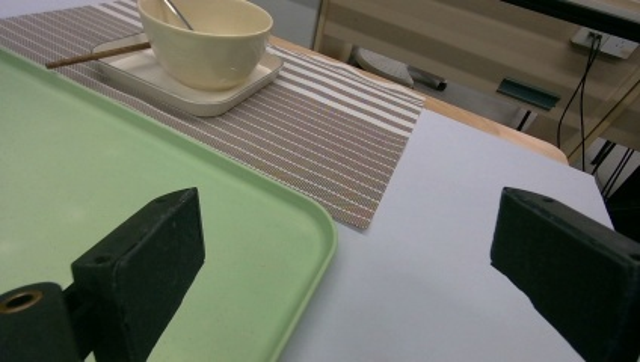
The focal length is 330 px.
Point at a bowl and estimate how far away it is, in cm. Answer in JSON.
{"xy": [210, 56], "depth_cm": 28.2}
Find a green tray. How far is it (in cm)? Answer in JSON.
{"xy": [92, 159], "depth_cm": 22.7}
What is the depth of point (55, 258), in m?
0.171
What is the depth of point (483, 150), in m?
0.358
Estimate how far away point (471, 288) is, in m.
0.217
